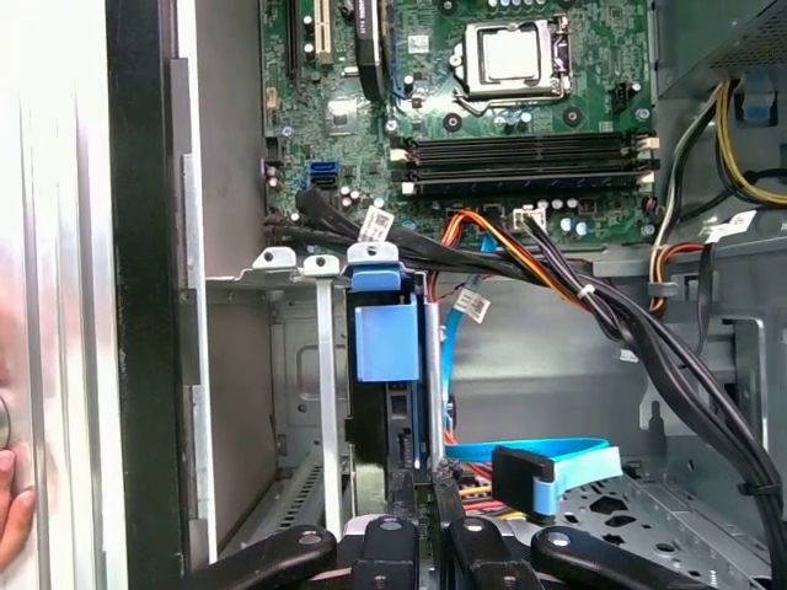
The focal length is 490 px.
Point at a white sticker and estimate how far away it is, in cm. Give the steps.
Position in the image: (471, 304)
Opposite edges: (458, 295), (485, 312)
Size in the image = sqrt((485 - 458)^2 + (312 - 295)^2) = 32 px
True size ≈ 1.8 cm
Depth = focal length * true size / size in the image = 490 * 1.8 / 32 = 27.6 cm
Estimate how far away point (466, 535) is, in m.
0.11
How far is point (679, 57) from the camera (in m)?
0.29
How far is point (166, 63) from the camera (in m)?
0.16
